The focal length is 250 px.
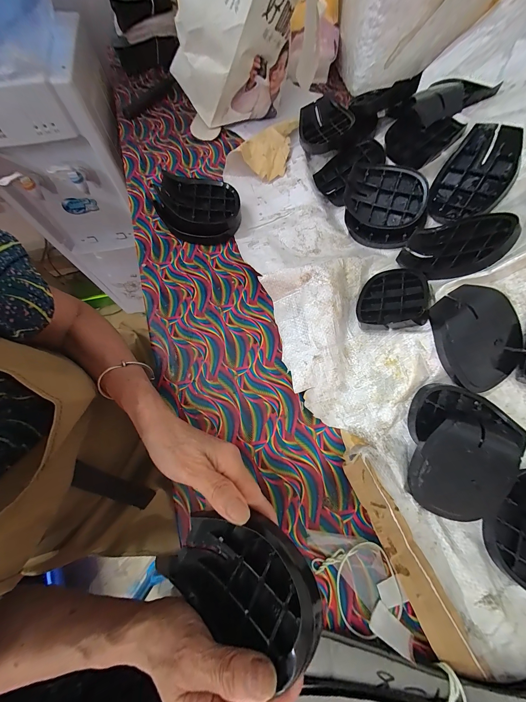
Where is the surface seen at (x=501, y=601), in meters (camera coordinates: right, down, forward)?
(0.248, 0.261, 0.266)

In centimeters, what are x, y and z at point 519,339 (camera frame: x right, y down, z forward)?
(30.6, -1.4, 30.4)

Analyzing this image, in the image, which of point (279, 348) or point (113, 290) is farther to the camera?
point (113, 290)

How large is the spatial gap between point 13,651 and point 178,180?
597 mm

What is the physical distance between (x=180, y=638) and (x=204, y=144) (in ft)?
2.311

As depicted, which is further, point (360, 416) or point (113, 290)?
point (113, 290)

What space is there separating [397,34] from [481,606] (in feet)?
2.989

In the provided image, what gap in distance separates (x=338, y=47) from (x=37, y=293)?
0.812 m

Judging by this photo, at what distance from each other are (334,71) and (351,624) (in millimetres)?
1009

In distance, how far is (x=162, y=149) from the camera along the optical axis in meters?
0.506

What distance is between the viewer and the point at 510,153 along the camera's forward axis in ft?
1.122

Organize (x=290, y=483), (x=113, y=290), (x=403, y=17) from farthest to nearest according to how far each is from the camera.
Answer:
(x=113, y=290), (x=403, y=17), (x=290, y=483)

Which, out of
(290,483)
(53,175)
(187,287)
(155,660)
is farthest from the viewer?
(53,175)

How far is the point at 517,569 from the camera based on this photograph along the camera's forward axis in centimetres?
27.1

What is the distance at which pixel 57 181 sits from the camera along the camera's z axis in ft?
1.957

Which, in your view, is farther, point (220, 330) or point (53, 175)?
point (53, 175)

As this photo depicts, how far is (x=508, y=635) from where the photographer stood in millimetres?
254

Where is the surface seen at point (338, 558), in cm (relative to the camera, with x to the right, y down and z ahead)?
(8.4, 22.9, 28.1)

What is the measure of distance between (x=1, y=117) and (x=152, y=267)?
41.6 cm

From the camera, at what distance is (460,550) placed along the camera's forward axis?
0.282 m

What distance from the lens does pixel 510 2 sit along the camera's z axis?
445 millimetres

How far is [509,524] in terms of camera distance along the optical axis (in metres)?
0.283

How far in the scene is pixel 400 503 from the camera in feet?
0.956
